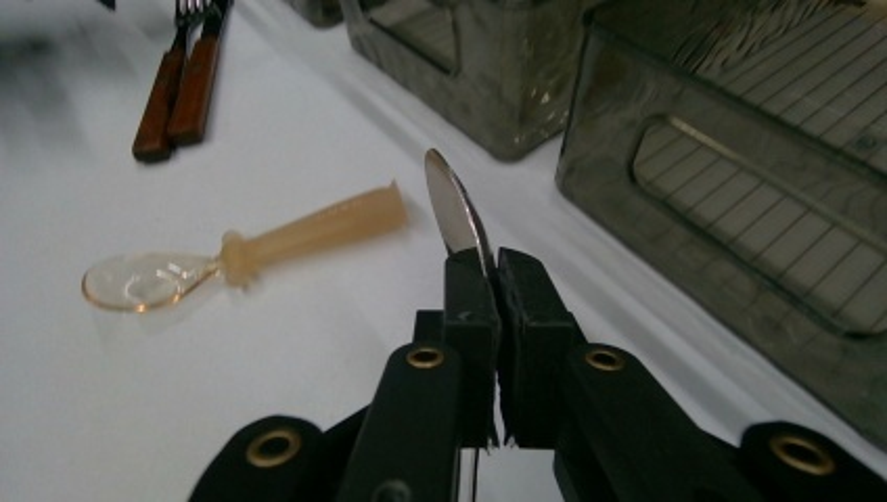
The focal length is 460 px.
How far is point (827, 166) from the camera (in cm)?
10.7
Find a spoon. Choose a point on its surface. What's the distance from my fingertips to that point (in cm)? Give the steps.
Where the fingertips would meet: pixel (479, 277), depth ≈ 11.2 cm
Spoon: pixel (134, 283), depth ≈ 19.0 cm
Ahead = object depth - fingertip depth = 19.0 - 11.2 = 7.8 cm
Right of the fingertips ≈ -13.8 cm
Down from the fingertips ≈ 0.7 cm
Total distance = √(ahead² + right² + down²) = √(7.8² + (-13.8)² + 0.7²) = 15.9 cm
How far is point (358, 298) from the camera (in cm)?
18.1
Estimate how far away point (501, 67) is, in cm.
18.0
